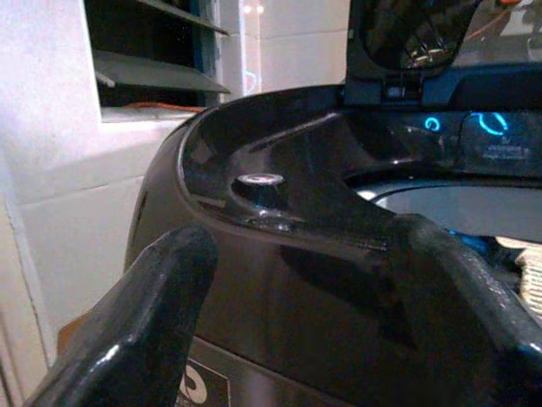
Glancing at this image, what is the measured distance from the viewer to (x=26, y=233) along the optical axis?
47.4cm

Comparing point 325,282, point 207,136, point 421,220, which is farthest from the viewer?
point 207,136

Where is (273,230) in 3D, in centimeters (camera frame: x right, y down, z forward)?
(-0.1, 1.0, 13.9)

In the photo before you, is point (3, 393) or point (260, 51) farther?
point (260, 51)

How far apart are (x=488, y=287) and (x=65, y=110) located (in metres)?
0.590

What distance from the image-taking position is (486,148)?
1.552 ft

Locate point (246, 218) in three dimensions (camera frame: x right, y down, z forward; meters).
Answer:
(-0.014, 0.006, 0.163)

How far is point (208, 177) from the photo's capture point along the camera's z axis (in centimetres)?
19.7

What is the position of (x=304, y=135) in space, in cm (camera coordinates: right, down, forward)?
(3.0, -7.4, 36.2)

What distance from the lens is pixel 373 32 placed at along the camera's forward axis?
1.486 feet

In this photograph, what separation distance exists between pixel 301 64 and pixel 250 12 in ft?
0.679

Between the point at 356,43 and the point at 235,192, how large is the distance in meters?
0.370

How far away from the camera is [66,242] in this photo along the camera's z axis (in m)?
0.519

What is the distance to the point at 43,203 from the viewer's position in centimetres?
48.9

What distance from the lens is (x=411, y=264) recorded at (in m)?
0.088

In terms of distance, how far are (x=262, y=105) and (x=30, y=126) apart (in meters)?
0.369

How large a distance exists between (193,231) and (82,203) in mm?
526

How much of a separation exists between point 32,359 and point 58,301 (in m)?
0.083

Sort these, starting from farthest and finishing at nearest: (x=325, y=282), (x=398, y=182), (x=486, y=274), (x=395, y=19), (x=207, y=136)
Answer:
(x=398, y=182), (x=395, y=19), (x=207, y=136), (x=325, y=282), (x=486, y=274)

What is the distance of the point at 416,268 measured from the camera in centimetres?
8.5

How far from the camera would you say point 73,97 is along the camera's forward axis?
1.697 feet

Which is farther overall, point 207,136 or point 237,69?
point 237,69

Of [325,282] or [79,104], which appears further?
[79,104]
